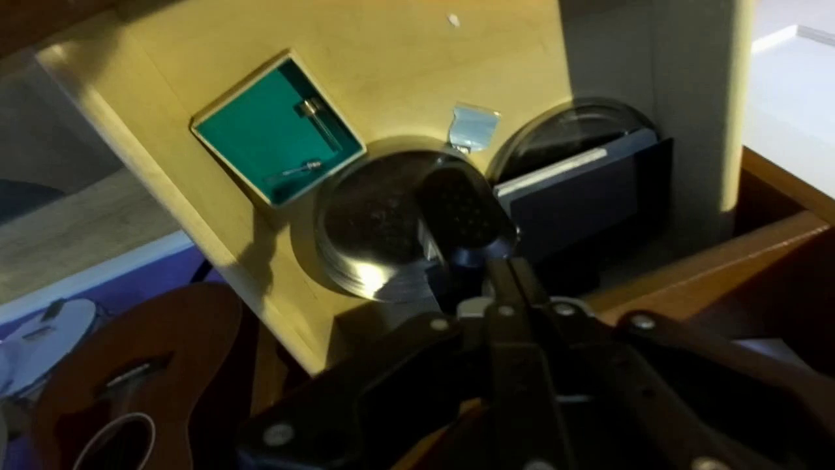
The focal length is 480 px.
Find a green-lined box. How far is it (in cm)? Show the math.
Location: (254, 140)
Opposite edges: (241, 91), (311, 184)
Size in the image = √((311 − 241)² + (184 − 91)²) = 116 px
Actual size ≈ 6.8 cm
Distance = focal length × actual size / size in the image = 480 × 6.8 / 116 = 28.1 cm
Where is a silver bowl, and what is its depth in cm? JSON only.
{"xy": [356, 265], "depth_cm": 35.8}
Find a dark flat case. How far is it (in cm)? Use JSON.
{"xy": [574, 196], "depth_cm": 32.3}
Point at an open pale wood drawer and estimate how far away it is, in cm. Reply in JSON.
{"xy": [391, 39], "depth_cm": 27.6}
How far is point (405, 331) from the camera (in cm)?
11.8
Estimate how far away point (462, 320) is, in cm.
13.1
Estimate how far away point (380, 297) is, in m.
0.374
